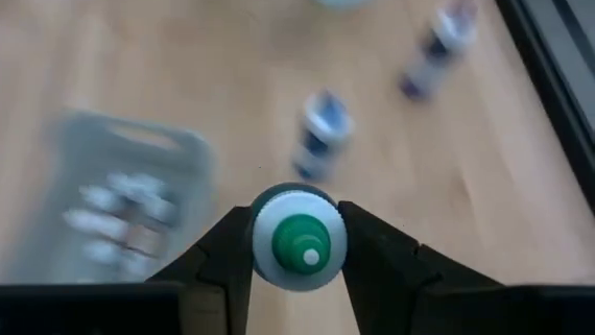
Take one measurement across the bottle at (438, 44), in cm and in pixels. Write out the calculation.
True size ≈ 3.0 cm
Endpoints: (427, 38), (458, 55)
Size in pixels = √((458 − 427)² + (55 − 38)²) = 35 px
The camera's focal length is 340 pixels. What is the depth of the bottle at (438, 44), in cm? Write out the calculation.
Distance from the camera = focal length × true size / size in pixels = 340 × 3.0 / 35 = 29.1 cm
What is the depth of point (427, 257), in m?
0.069
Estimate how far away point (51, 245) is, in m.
0.287
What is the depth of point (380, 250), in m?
0.073
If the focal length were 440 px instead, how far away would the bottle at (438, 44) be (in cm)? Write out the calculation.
Distance from the camera = focal length × true size / size in pixels = 440 × 3.0 / 35 = 37.7 cm
